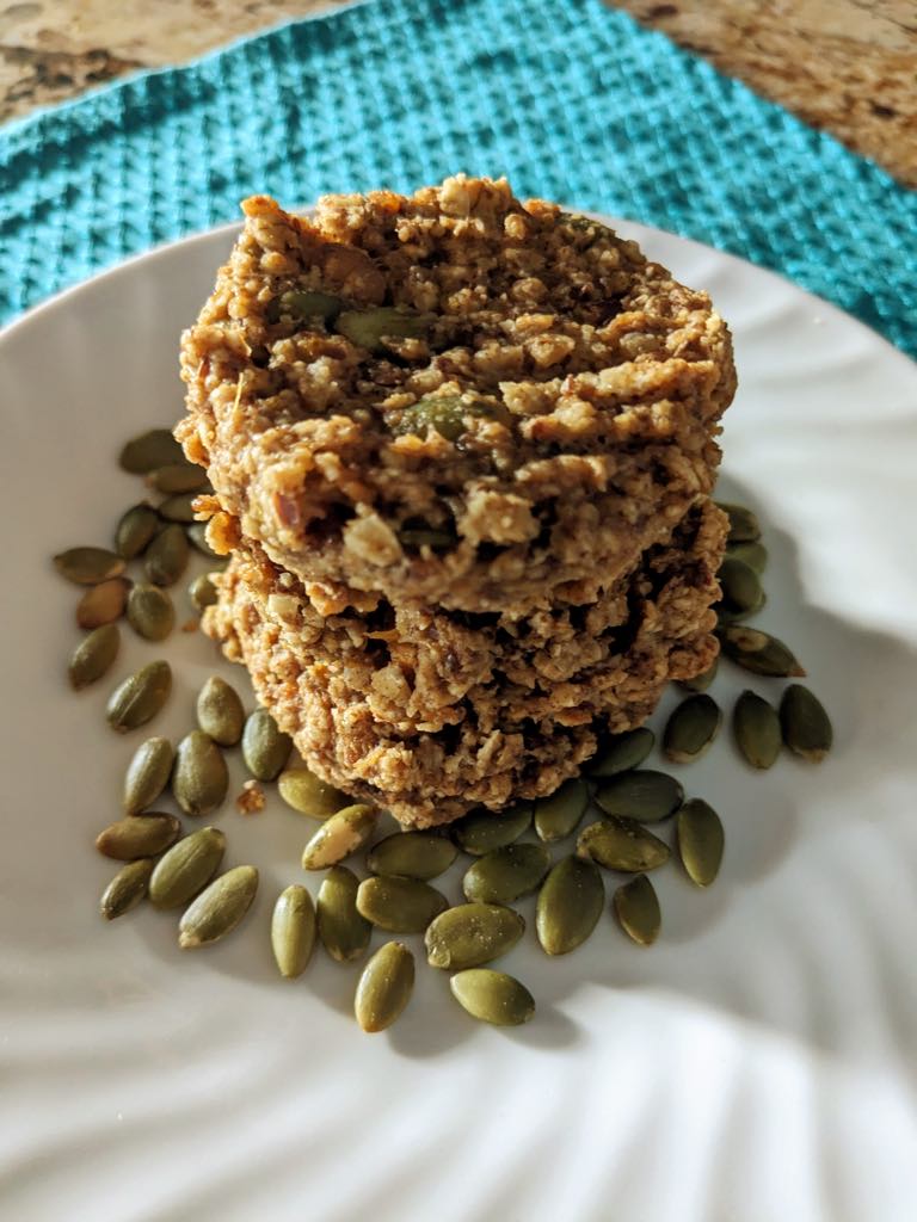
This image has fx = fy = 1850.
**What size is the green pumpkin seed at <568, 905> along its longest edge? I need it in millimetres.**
13 mm

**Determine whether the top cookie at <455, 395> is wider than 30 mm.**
yes

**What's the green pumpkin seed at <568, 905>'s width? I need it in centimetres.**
0.9 cm

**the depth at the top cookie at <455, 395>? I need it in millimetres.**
223 mm

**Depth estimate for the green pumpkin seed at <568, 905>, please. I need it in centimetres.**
24.3 cm

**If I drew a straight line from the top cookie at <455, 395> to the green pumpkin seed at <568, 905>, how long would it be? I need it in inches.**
2.7 in

